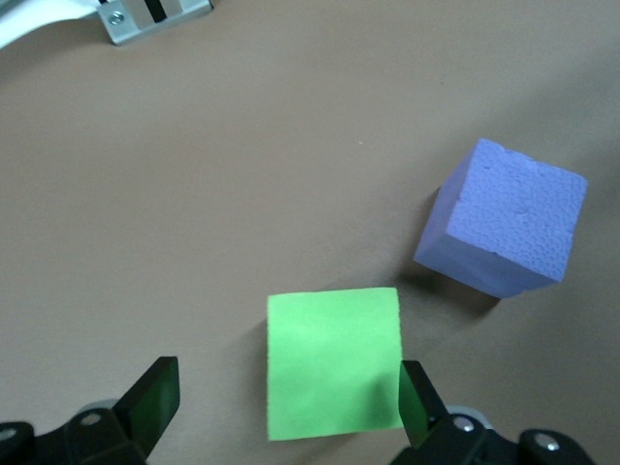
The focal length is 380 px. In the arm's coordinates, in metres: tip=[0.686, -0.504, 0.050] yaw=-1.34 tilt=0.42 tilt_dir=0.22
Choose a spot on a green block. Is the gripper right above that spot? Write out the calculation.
Green block: pixel (334, 349)
Going straight down, the gripper lands at: (289, 378)
Offset right in the picture ~ 0.020 m
Offset up in the picture ~ 0.012 m
Picture right, in the arm's axes = (cos(yaw), sin(yaw)) = (cos(-1.34), sin(-1.34)) = (0.229, -0.973)
Picture up, in the arm's axes = (-sin(yaw), cos(yaw)) = (0.973, 0.229)
Move = offset right * picture right + offset up * picture up = 0.020 * (0.229, -0.973) + 0.012 * (0.973, 0.229) = (0.016, -0.017) m
Goal = tip + move = (0.686, -0.504) + (0.016, -0.017) = (0.702, -0.521) m
Distance to move = sqrt(0.016**2 + (-0.017)**2) = 0.023 m
Lined up (within 0.02 m)? 0.023 >= 0.02, so no
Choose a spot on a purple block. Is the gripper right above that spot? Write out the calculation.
Purple block: pixel (498, 232)
Going straight down, the gripper lands at: (289, 378)
Offset right in the picture ~ 0.100 m
Offset up in the picture ~ 0.064 m
Picture right, in the arm's axes = (cos(yaw), sin(yaw)) = (cos(-1.34), sin(-1.34)) = (0.229, -0.973)
Picture up, in the arm's axes = (-sin(yaw), cos(yaw)) = (0.973, 0.229)
Move = offset right * picture right + offset up * picture up = 0.100 * (0.229, -0.973) + 0.064 * (0.973, 0.229) = (0.085, -0.083) m
Goal = tip + move = (0.686, -0.504) + (0.085, -0.083) = (0.771, -0.587) m
Distance to move = sqrt(0.085**2 + (-0.083)**2) = 0.119 m
Lined up (within 0.02 m)? 0.119 >= 0.02, so no
